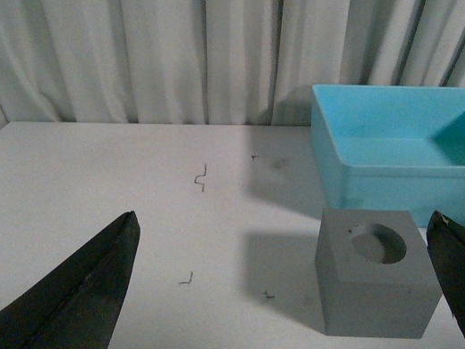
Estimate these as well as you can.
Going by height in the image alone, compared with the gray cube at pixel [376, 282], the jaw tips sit higher.
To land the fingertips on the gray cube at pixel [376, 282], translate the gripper 10.1 cm right, 17.6 cm down and 11.5 cm forward.
